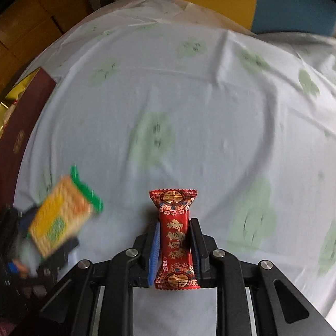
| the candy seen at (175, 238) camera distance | 10.3 cm. |
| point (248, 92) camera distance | 15.1 cm. |
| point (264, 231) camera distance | 11.0 cm. |
